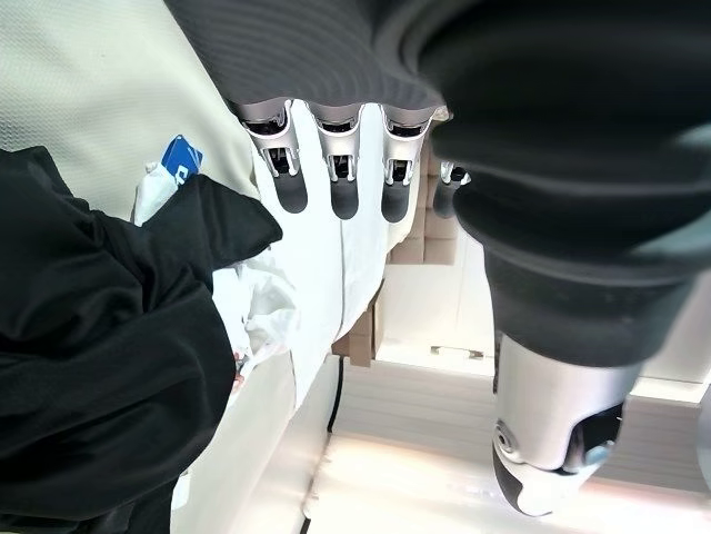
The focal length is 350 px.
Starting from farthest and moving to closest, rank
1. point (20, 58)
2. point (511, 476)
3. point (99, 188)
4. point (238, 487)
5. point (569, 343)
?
point (238, 487)
point (99, 188)
point (20, 58)
point (511, 476)
point (569, 343)

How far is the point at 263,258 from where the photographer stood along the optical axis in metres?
0.492

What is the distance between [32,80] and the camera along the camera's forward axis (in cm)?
25.2

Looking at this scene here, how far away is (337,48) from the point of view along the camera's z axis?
69mm

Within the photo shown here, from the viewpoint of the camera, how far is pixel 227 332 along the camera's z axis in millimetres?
409

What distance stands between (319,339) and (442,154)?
3.029ft

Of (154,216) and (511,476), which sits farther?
(154,216)

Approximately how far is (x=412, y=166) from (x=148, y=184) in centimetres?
33.2

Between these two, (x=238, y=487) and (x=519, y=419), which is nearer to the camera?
(x=519, y=419)

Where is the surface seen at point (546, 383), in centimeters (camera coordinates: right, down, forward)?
(3.4, 1.8, 6.8)

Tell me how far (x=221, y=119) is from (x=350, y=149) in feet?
1.303

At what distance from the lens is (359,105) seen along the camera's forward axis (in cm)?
10.0

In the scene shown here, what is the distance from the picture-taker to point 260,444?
0.692 m

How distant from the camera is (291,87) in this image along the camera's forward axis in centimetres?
8.6

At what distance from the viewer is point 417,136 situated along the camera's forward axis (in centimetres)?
13.3

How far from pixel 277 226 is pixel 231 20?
18.08 inches

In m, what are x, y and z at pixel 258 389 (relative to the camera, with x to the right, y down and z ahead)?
(-0.200, 0.182, 0.649)

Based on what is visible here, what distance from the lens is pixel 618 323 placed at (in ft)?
0.190

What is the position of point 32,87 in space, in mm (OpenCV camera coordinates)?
(-245, -150, 253)

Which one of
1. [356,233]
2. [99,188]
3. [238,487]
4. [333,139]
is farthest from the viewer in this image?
[356,233]

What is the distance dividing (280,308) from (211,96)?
11.08 inches

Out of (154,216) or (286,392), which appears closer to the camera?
(154,216)
